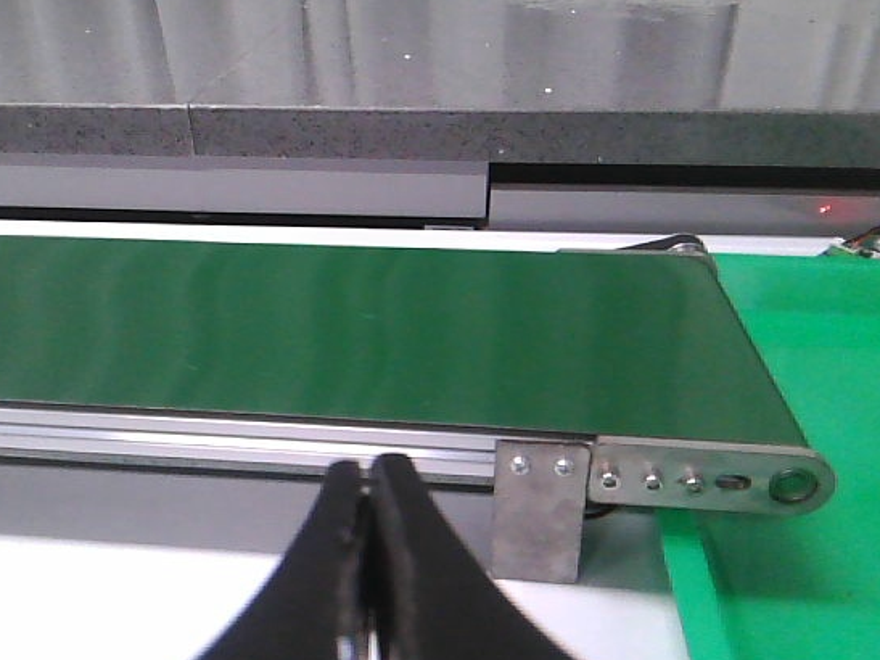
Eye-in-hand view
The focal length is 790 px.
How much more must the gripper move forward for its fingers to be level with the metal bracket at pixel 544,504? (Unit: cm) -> Approximately 15.3 cm.
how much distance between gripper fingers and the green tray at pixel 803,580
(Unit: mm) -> Roughly 265 mm.
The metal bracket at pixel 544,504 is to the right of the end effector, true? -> Yes
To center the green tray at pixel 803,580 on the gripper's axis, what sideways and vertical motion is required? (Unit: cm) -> 16.6 cm right, 13.8 cm down.
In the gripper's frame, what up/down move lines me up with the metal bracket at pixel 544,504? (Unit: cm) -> 10.4 cm down.
